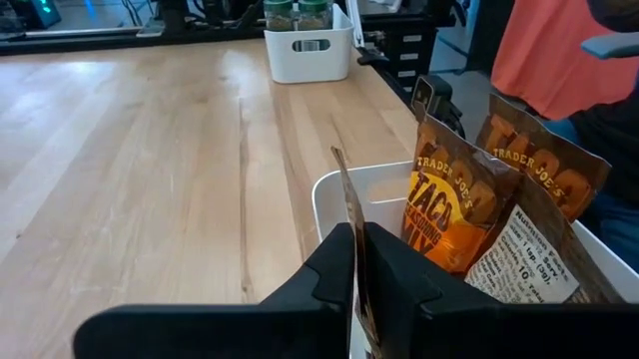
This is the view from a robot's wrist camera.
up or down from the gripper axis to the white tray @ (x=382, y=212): down
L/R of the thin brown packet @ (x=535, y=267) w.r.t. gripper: right
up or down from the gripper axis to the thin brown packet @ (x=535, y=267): down
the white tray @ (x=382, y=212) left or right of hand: right
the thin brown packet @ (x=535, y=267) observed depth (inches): 5
